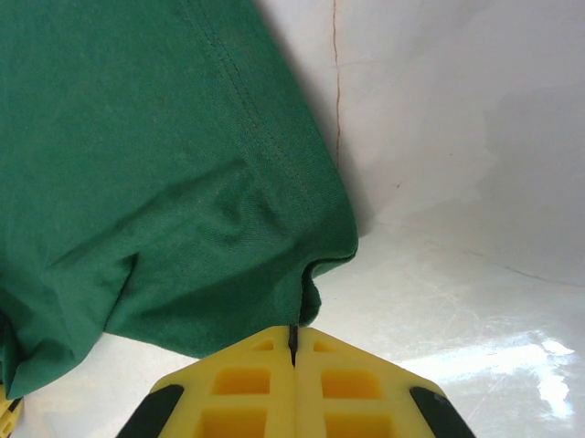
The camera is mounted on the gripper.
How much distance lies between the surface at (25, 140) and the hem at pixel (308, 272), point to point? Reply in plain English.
The distance from the surface at (25, 140) to the hem at pixel (308, 272) is 229 millimetres.
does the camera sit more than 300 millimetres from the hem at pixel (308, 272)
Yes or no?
no
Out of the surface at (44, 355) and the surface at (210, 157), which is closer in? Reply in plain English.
Of the surface at (44, 355) and the surface at (210, 157), the shallower in depth is the surface at (210, 157).
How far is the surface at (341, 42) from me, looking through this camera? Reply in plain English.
Measured from the camera, the surface at (341, 42) is 116 millimetres away.
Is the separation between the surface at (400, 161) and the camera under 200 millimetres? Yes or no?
yes
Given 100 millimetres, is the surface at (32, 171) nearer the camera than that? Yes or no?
no
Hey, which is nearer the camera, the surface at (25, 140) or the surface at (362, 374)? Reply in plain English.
Of the surface at (25, 140) and the surface at (362, 374), nearest the camera position is the surface at (362, 374).
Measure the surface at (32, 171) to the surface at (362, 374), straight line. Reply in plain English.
Between the surface at (32, 171) and the surface at (362, 374), the distance is 274 millimetres.
